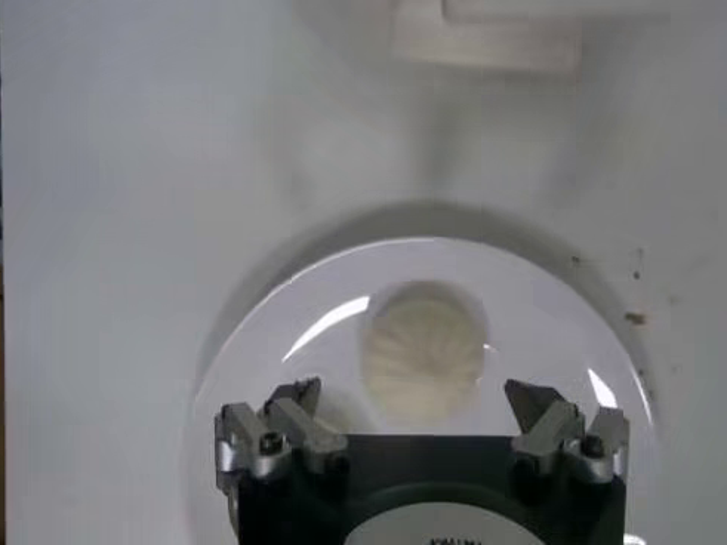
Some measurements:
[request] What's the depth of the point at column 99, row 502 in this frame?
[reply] 35.1 cm
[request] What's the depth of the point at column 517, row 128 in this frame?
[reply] 33.5 cm
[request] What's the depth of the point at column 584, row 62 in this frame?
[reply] 33.2 cm
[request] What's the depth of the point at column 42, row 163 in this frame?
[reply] 35.4 cm
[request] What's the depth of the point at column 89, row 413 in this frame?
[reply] 35.1 cm
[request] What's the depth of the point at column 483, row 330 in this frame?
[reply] 32.8 cm
